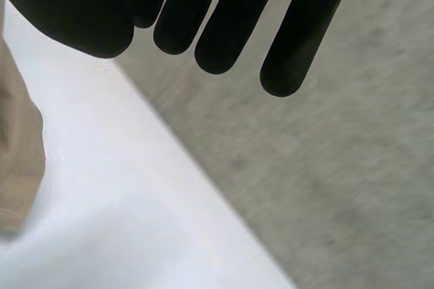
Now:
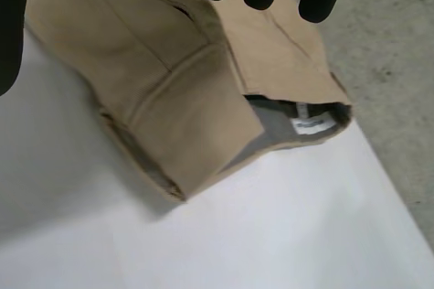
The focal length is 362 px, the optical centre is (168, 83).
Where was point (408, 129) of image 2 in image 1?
[266, 204]
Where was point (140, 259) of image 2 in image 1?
out of view
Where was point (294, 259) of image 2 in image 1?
out of view
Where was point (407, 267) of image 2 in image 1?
out of view
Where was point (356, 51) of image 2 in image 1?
[215, 147]
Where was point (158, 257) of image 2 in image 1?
out of view
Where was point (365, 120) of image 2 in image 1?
[236, 202]
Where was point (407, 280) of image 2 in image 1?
out of view
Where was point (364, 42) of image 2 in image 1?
[219, 139]
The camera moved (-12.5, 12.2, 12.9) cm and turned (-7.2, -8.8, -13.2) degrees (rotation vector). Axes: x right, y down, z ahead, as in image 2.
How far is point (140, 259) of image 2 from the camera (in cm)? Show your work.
Same point in image 1: out of view, so can't triangulate
Depth by eye: about 16.0 cm
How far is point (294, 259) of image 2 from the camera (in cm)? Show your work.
Same point in image 1: out of view, so can't triangulate
Depth by eye: about 23.2 cm
